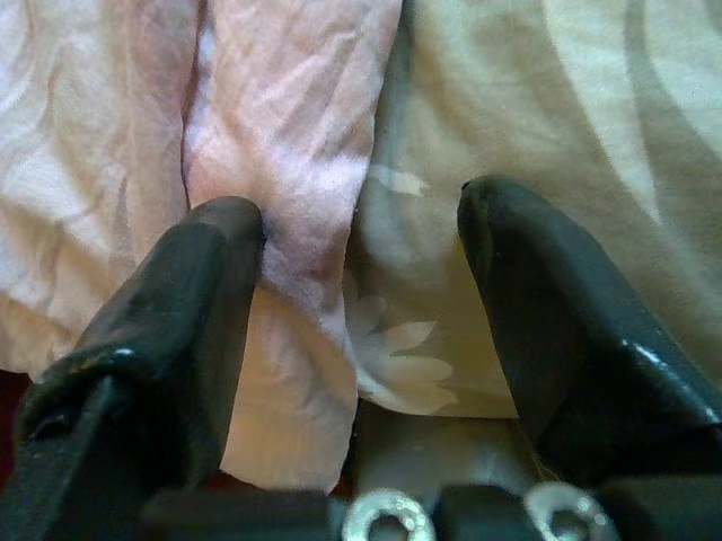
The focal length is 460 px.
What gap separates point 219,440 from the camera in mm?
68

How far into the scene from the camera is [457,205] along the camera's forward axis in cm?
10.5

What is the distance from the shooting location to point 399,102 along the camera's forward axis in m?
0.103

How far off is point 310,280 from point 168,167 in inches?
1.70

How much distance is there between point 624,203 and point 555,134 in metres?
0.019

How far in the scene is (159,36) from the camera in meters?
0.095

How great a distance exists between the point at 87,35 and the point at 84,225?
47mm

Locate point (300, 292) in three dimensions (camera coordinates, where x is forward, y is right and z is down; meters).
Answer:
(0.108, -0.014, 0.006)

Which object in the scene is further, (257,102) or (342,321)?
(342,321)

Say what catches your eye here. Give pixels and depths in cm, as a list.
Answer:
- grey floral bed sheet (542, 125): 9.2 cm

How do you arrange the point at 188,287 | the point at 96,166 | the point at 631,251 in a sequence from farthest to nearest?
the point at 96,166
the point at 631,251
the point at 188,287

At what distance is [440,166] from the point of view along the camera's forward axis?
0.103m

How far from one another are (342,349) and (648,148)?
82 mm

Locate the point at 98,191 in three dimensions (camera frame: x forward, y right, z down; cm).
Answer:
(11.6, -6.7, -2.0)

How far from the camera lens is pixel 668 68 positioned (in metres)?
0.083

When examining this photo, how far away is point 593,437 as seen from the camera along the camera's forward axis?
0.199ft

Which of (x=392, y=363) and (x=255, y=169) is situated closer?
(x=255, y=169)

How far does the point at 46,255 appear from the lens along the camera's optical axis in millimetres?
133
